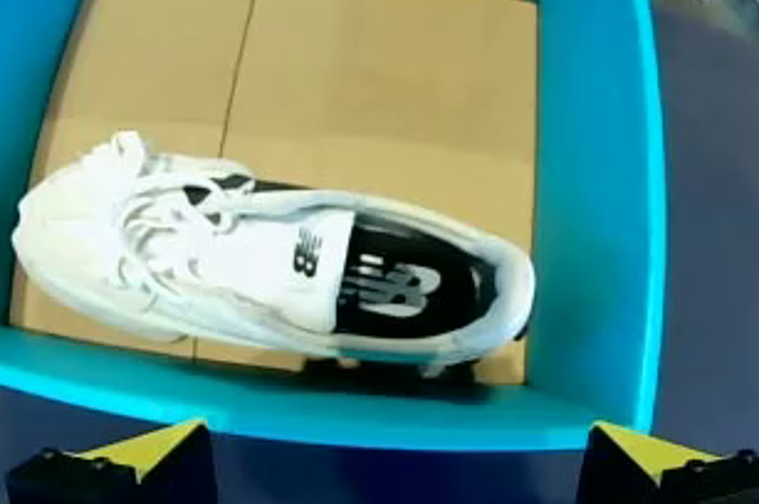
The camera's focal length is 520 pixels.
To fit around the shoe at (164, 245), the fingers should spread 0.070m.
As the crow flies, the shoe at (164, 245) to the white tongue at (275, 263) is 0.058m.
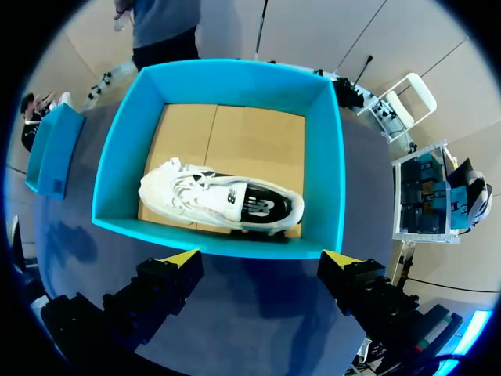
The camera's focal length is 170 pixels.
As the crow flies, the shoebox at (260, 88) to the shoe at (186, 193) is 0.243m.
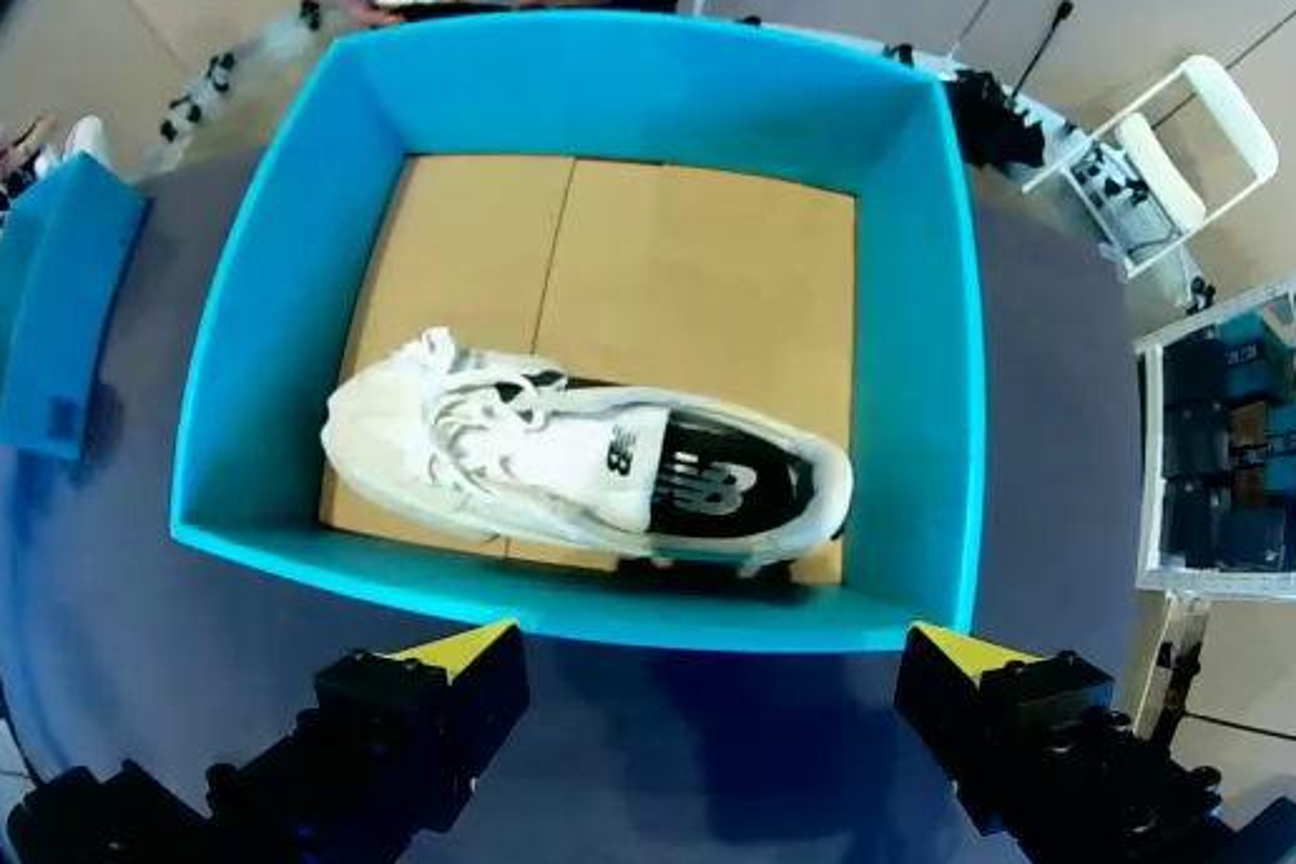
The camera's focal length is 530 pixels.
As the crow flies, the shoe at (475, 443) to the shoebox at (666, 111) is 0.235m.
